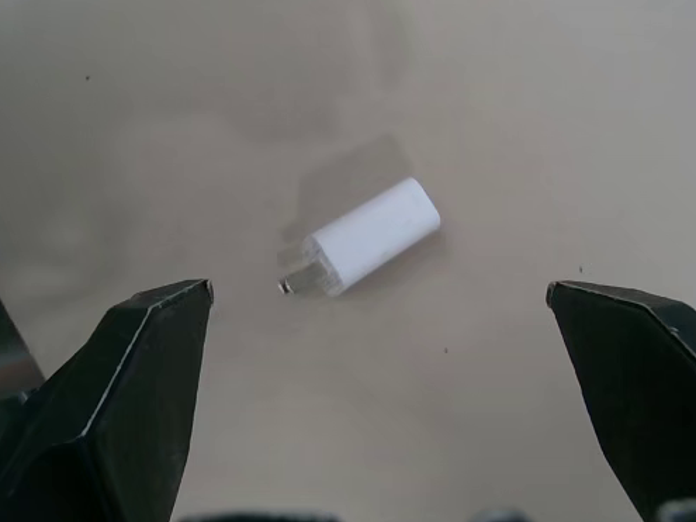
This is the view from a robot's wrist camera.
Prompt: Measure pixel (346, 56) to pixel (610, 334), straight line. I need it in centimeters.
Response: Around 19 cm.

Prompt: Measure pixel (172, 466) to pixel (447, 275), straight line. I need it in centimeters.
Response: Around 16 cm.

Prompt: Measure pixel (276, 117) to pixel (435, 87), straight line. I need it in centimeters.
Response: Around 7 cm.

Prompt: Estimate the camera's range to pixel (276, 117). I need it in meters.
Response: I'd say 0.23 m.

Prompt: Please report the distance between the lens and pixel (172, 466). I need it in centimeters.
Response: About 8 cm.

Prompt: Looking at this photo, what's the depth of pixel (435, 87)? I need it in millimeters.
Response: Pixel (435, 87) sits about 242 mm away.

